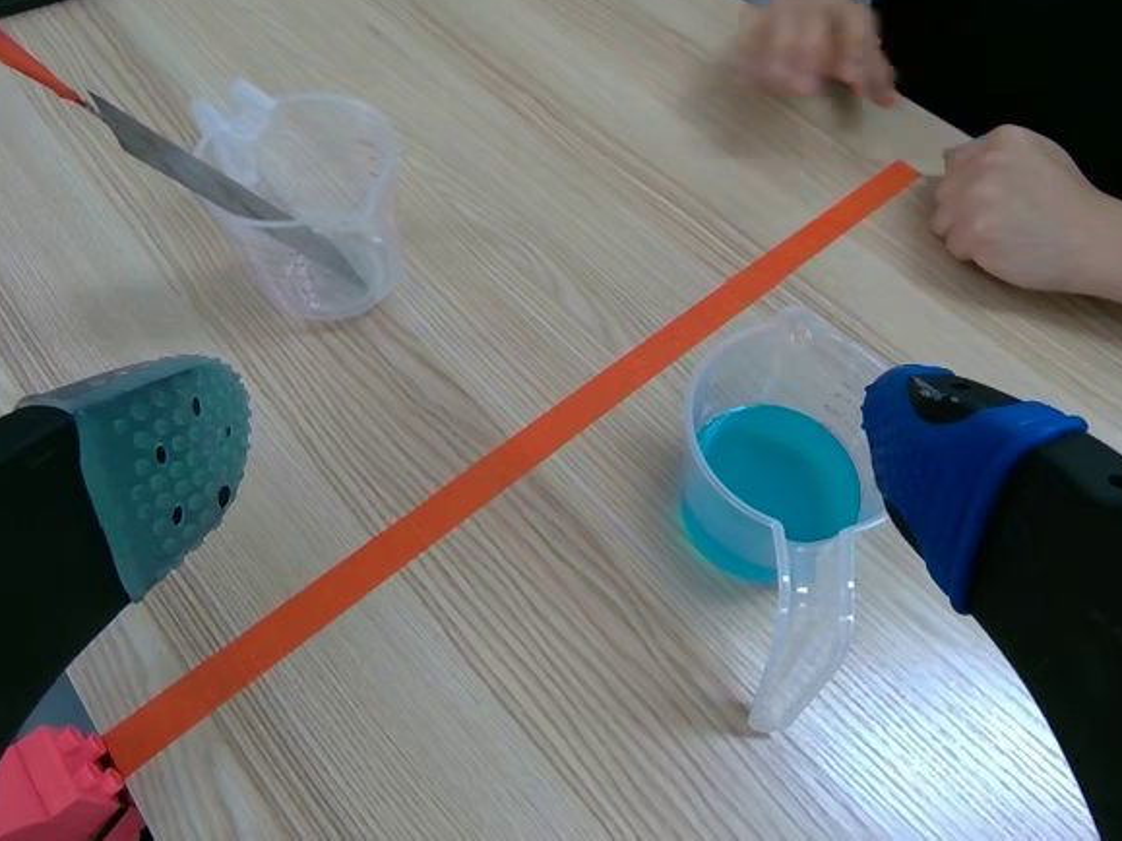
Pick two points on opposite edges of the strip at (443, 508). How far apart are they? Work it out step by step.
Physical span ≈ 52.6 cm
Endpoints: (113, 757), (904, 164)
Span in pixels = √((904 − 113)² + (757 − 164)²) = 989 px
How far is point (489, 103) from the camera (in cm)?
51.6
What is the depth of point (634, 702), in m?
0.310
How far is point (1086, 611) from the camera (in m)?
0.074
